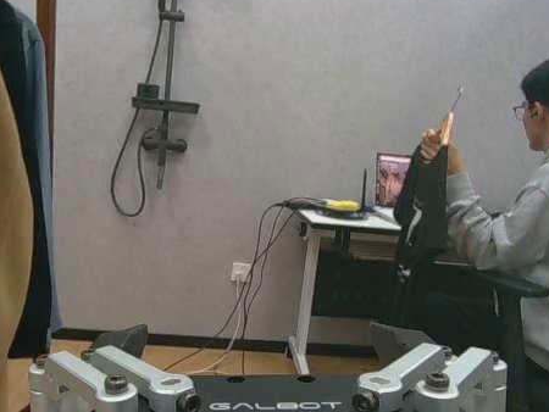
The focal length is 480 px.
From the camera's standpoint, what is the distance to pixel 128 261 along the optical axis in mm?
2143

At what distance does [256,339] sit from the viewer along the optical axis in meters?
2.277

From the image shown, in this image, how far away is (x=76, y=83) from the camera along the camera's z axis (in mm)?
2002

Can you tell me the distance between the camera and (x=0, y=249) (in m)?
0.701

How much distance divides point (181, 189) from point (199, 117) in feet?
1.073

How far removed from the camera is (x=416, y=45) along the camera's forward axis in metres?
2.179

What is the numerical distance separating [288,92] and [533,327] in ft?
4.333

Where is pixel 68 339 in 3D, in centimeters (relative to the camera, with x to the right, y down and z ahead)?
(-96.2, 62.5, 214.9)

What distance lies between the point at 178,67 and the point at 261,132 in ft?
1.484

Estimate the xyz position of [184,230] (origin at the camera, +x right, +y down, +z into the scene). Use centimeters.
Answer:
(-41.0, 11.4, 216.0)

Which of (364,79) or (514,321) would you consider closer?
(514,321)

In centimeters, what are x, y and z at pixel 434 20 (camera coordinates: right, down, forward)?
(69.4, -81.0, 217.3)

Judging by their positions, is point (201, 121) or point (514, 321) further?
point (201, 121)

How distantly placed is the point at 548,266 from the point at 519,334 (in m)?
0.196

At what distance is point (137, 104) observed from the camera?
1932 millimetres

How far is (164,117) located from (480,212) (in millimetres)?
1281

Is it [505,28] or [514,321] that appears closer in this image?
[514,321]

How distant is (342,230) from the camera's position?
6.081 feet

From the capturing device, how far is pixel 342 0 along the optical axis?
210.6cm

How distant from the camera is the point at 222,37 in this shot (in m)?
2.060

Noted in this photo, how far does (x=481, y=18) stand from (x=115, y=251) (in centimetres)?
192.6
